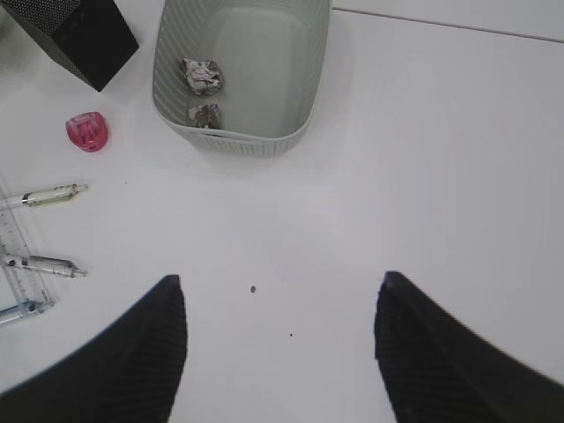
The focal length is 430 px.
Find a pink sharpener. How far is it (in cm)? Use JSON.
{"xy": [86, 129], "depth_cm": 46.2}
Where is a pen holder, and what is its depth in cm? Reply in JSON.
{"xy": [85, 34], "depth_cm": 41.8}
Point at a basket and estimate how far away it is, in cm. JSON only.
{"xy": [267, 44], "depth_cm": 50.1}
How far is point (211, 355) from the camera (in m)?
0.43
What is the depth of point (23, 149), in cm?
47.3
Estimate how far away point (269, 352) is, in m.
0.43
